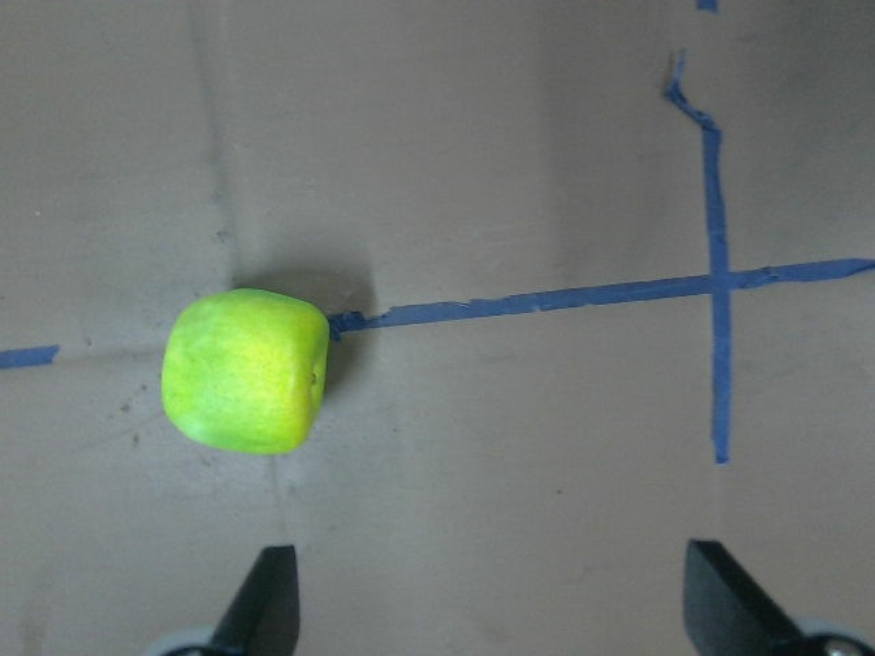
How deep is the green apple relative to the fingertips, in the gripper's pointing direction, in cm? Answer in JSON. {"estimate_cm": 11.6}
